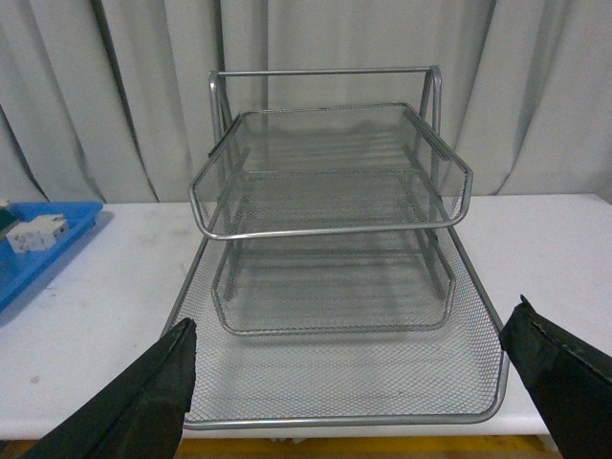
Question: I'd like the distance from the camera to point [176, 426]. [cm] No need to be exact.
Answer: 9 centimetres.

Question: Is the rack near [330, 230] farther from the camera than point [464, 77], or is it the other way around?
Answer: Point [464, 77].

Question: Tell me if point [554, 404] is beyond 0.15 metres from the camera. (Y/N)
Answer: N.

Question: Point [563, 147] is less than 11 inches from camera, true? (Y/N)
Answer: N.

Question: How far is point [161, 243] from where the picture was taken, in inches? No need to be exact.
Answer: 24 inches.

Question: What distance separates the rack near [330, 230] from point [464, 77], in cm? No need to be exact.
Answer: 43 centimetres.

